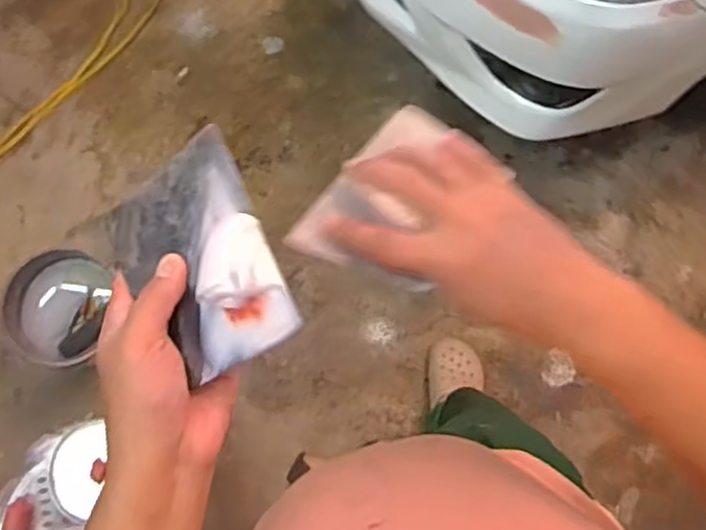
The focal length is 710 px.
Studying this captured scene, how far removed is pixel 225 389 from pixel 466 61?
3.692 feet

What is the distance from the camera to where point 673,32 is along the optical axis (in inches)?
42.11

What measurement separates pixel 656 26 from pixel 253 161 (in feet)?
3.22

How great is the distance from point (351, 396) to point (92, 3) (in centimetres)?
120.3

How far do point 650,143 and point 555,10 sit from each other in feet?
2.48

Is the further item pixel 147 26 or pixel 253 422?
pixel 147 26

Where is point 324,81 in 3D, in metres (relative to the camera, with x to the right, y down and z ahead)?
(-0.073, -0.467, 1.817)

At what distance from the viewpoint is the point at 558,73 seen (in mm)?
1228

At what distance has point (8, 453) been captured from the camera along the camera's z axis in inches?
62.05

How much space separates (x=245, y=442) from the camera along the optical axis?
1638mm

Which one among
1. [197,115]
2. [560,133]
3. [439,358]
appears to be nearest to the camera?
[560,133]

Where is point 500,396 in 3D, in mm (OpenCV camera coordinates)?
(336, 301, 1624)

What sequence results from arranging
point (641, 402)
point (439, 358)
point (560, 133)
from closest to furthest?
1. point (641, 402)
2. point (560, 133)
3. point (439, 358)

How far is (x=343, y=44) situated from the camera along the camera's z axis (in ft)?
6.00

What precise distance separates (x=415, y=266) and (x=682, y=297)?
4.672ft

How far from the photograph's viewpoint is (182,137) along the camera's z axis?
1743 millimetres

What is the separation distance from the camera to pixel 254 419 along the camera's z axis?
1631 millimetres

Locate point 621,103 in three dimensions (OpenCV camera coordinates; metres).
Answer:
(0.501, -0.301, 1.330)

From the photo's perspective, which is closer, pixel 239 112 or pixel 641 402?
pixel 641 402

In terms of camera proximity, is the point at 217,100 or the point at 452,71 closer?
the point at 452,71

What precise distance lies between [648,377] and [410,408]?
121.0cm

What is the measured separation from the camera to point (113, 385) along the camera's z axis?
0.39 meters

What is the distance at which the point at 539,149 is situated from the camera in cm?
174.2
